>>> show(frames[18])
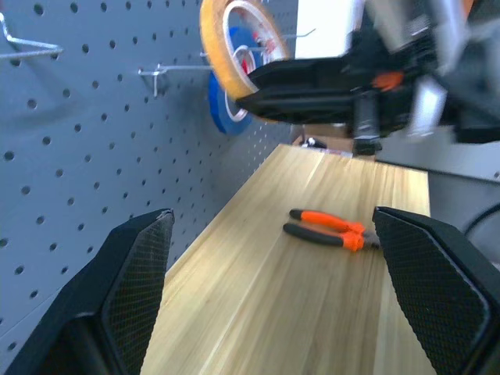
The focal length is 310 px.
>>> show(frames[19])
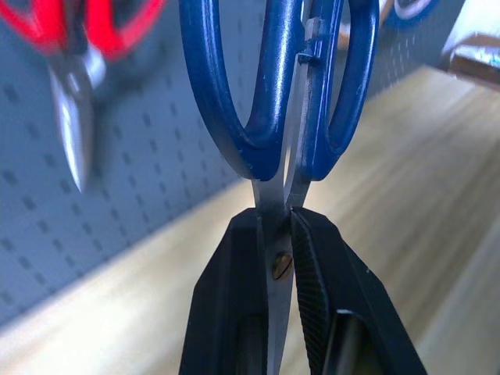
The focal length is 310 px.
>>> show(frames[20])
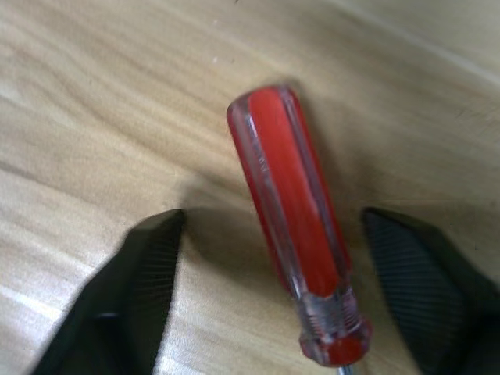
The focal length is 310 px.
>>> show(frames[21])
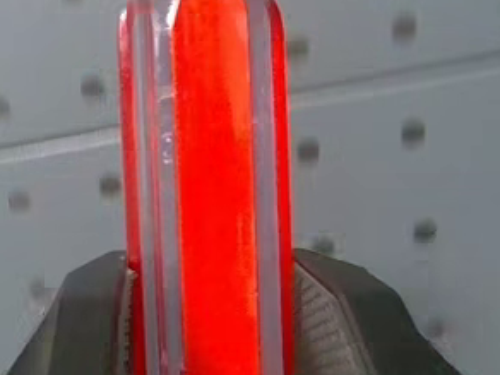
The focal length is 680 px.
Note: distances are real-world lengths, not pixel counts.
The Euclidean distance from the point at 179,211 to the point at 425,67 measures 94 millimetres.
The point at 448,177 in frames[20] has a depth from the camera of 106 millimetres.
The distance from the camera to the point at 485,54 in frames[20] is 103 millimetres.
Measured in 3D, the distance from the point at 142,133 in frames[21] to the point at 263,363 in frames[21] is 35 millimetres.
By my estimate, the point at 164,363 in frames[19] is 238 millimetres from the camera.
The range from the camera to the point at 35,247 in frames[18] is 209 millimetres.
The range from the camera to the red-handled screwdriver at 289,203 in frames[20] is 87 millimetres.
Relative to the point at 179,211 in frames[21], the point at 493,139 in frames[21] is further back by 77 millimetres.
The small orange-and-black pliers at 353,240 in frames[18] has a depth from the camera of 389 millimetres.
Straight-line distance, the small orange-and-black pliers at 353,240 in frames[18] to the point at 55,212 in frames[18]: 323 millimetres.
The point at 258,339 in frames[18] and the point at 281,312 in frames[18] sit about 38 millimetres from each other.
